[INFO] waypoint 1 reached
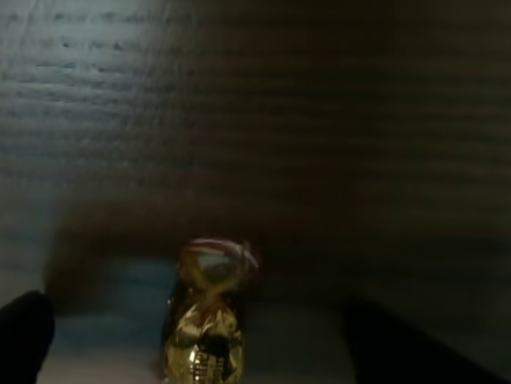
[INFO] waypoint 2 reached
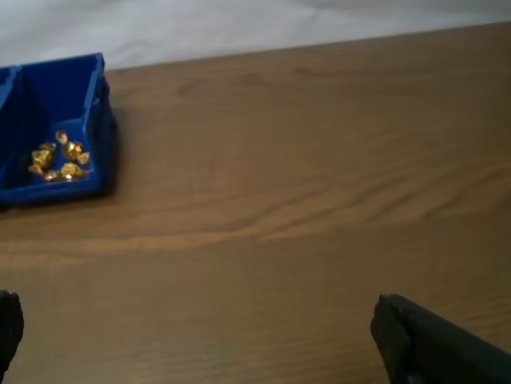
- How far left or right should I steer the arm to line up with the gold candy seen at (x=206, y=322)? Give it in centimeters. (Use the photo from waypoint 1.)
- 0.1 cm to the right
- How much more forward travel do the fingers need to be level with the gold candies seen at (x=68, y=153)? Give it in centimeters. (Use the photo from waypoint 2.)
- about 30.0 cm
